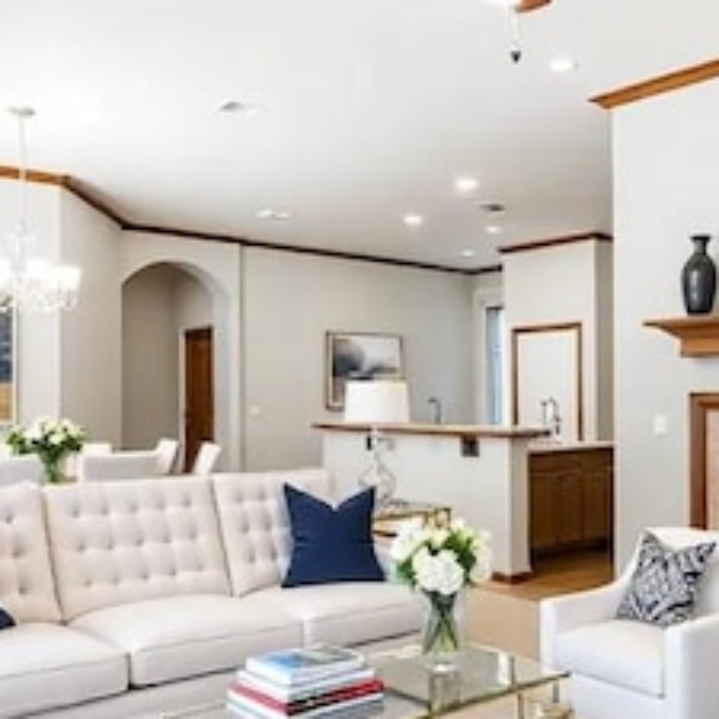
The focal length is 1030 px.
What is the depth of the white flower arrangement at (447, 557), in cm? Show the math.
Edges: (390, 556), (490, 556)
True size ≈ 28.9 cm
Size in pixels = 490 - 390 = 100 px
Distance = focal length × true size / size in pixels = 1030 × 28.9 / 100 = 297.7 cm
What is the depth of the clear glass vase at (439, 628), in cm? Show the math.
Edges: (441, 593), (441, 674)
True size ≈ 23.9 cm
Size in pixels = 674 - 593 = 81 px
Distance = focal length × true size / size in pixels = 1030 × 23.9 / 81 = 303.9 cm
